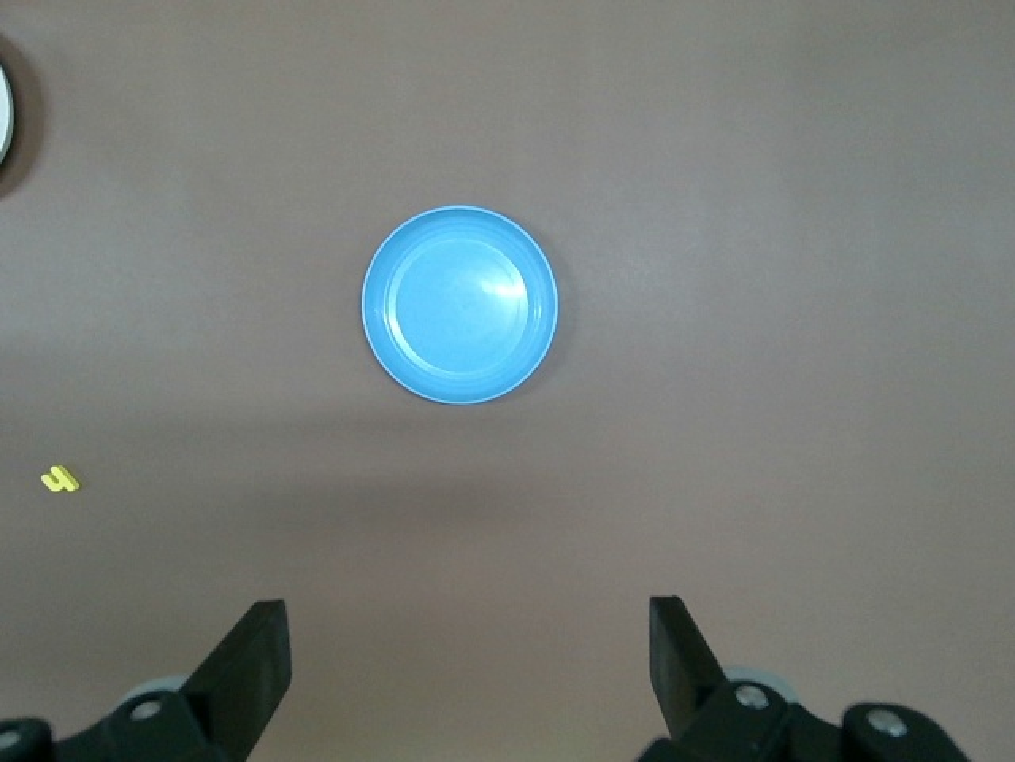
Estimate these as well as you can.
Could a parallel gripper set to 400 mm close around the blue plate @ [460, 286]? Answer yes or no.
=> yes
Range to the blue plate @ [460, 286]?
=> 633 mm
